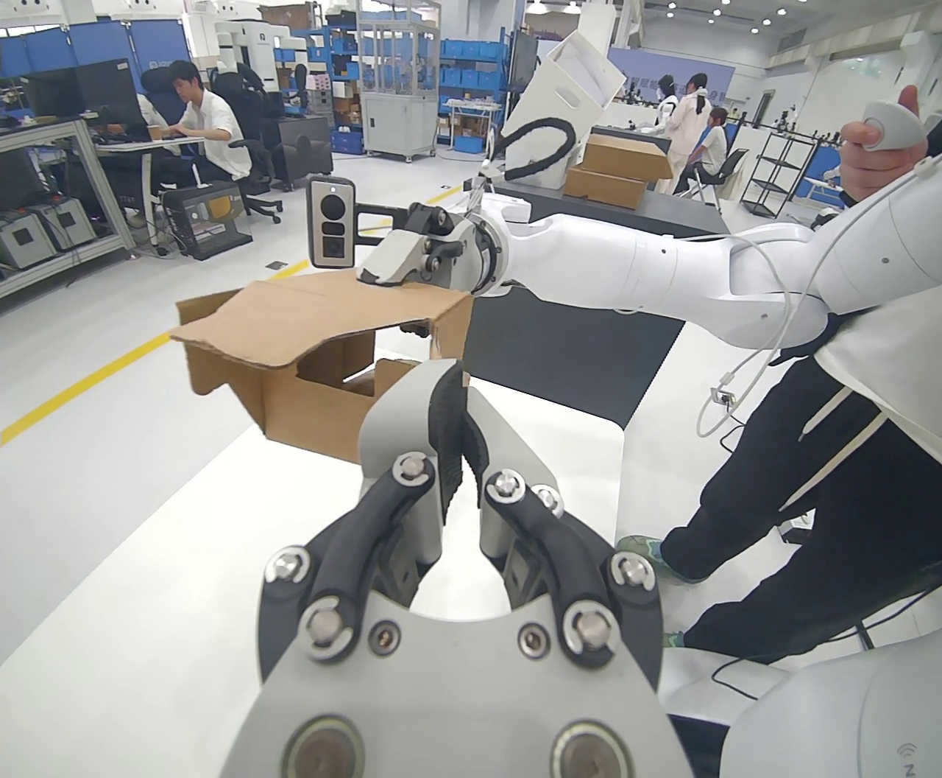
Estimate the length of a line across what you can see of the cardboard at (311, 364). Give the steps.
Real span: about 9.3 cm
Endpoints: (294, 445), (332, 271)
Apparent span = sqrt((332 - 294)^2 + (445 - 271)^2) = 178 px
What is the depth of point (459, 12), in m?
5.57
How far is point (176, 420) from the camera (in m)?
1.42
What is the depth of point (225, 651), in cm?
36.3
